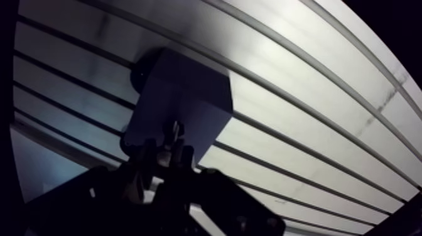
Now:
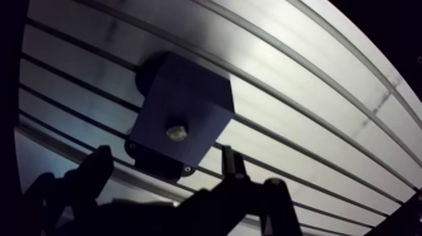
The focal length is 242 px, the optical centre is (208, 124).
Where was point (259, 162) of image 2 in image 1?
[260, 161]
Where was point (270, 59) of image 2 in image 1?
[270, 54]
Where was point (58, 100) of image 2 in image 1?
[53, 97]
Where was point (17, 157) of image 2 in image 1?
[15, 156]
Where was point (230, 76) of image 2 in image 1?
[229, 72]
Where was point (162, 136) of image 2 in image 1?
[158, 134]
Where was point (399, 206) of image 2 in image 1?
[402, 204]
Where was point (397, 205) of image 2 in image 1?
[400, 204]
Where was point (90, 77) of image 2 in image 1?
[83, 74]
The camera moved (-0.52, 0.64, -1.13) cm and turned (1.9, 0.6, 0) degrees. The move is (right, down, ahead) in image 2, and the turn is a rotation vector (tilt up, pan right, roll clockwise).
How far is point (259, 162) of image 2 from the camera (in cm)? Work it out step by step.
Match in image 1: (260, 161)
Lens distortion: small
Corrected for the turn = (260, 161) rotated by (-1.9, -0.6, 0) degrees = (258, 169)
Parallax in y = 169 − 162 = 7 px, too small to triangulate
Depth by eye ≈ 34.0 cm
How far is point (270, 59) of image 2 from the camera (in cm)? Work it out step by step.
Match in image 1: (270, 54)
Lens distortion: too large to triangulate
Depth by eye ≈ 24.8 cm
